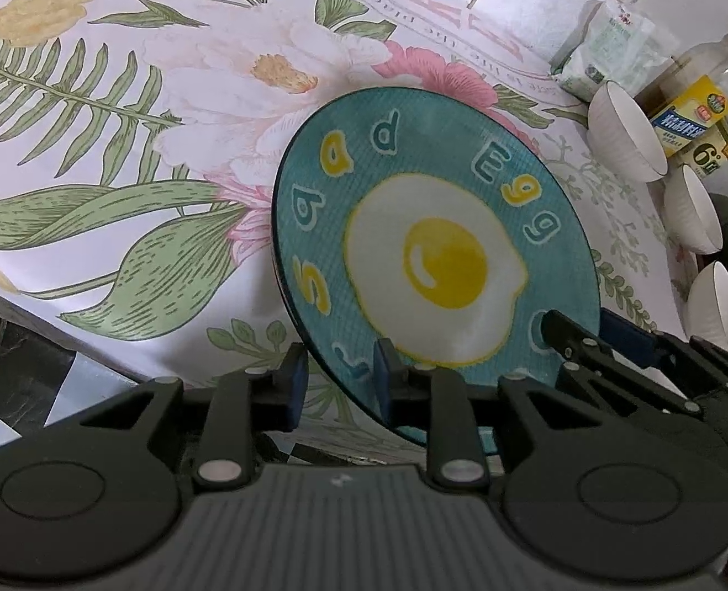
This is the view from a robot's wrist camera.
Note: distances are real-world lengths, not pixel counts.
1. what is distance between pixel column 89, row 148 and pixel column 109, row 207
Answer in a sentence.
I get 41 mm.
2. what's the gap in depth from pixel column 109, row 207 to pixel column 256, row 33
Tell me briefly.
69 mm, approximately.
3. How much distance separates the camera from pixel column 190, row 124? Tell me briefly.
Somewhere near 210 mm.
